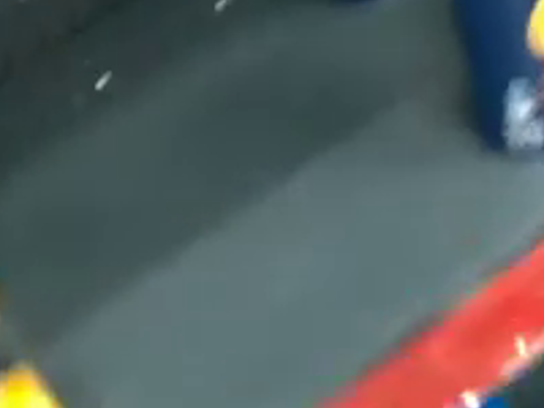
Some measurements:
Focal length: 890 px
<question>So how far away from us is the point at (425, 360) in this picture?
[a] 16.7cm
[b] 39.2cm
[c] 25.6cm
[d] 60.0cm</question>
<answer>[b]</answer>
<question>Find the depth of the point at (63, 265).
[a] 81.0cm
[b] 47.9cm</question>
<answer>[b]</answer>
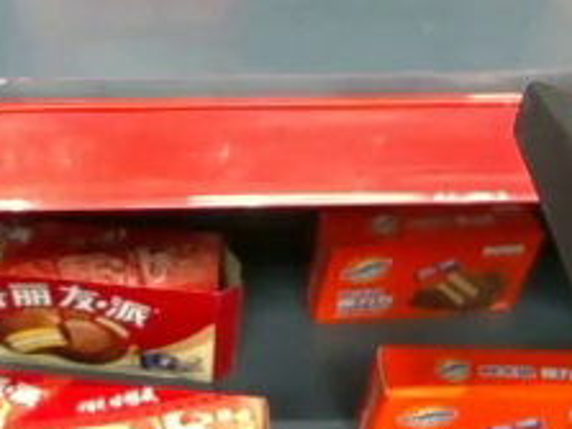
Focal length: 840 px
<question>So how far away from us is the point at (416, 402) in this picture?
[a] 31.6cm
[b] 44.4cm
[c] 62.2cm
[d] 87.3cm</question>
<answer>[c]</answer>
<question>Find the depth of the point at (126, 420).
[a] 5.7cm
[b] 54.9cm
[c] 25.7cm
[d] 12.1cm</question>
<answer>[b]</answer>
